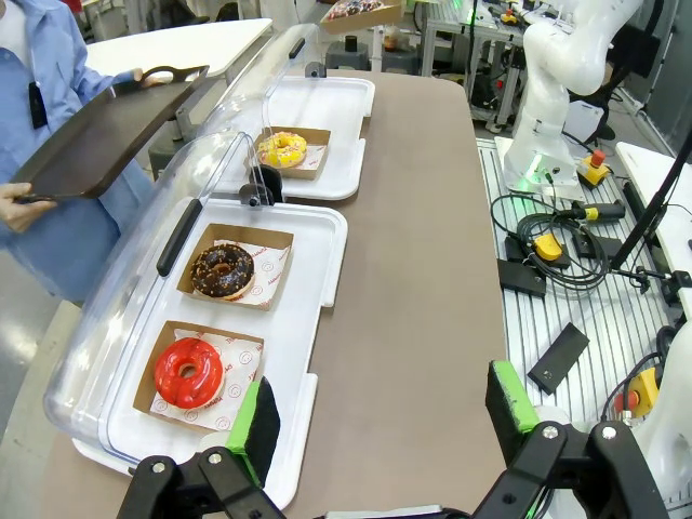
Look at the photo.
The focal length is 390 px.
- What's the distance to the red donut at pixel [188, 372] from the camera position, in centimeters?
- 44.8 cm.
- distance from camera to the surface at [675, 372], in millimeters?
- 291 mm.
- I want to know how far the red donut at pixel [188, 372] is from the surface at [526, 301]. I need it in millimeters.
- 622 mm.
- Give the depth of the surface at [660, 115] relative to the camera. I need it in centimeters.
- 261.9 cm.
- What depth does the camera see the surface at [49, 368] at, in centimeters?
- 133.8 cm.
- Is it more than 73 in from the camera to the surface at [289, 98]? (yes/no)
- No.
